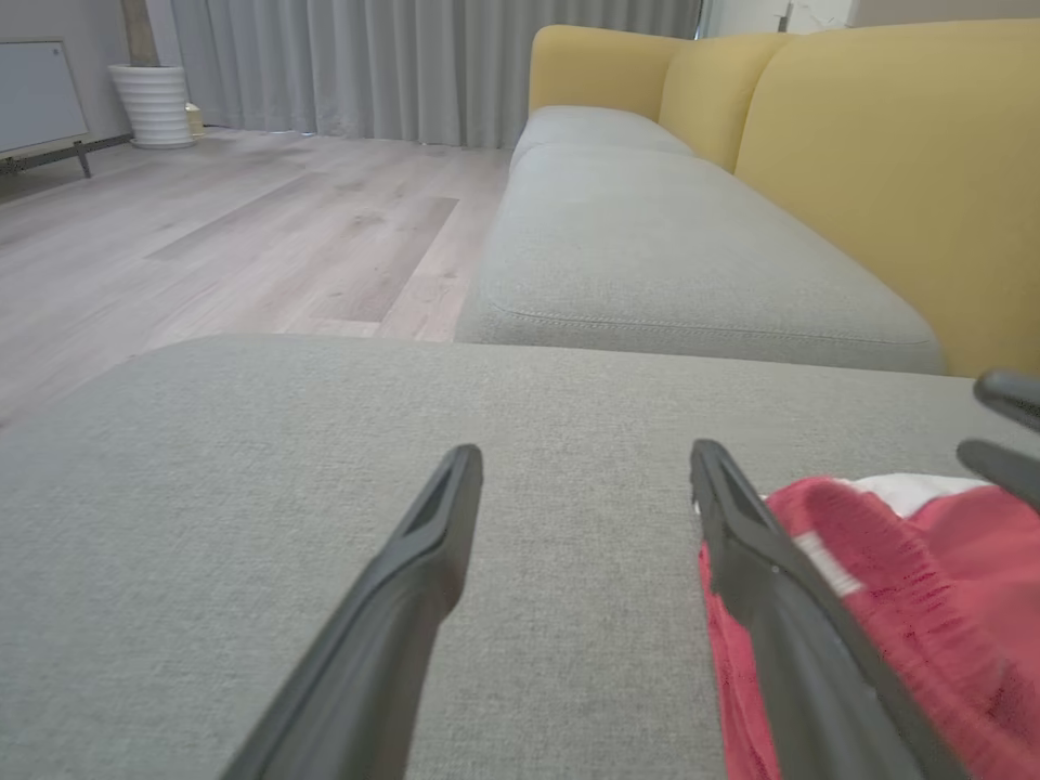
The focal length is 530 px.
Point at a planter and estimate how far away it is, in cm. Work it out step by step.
Position in the image: (152, 88)
Edges: (125, 109), (185, 100)
Span in pixels = √((185 - 125)² + (109 - 100)²) = 61 px
Actual span ≈ 28.2 cm
Distance from the camera = focal length · actual span / span in pixels = 530 · 28.2 / 61 = 245.0 cm
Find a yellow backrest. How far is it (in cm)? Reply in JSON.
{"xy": [1028, 160], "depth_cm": 55.4}
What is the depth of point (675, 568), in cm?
22.2
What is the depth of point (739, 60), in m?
1.477
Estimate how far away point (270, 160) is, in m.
2.533
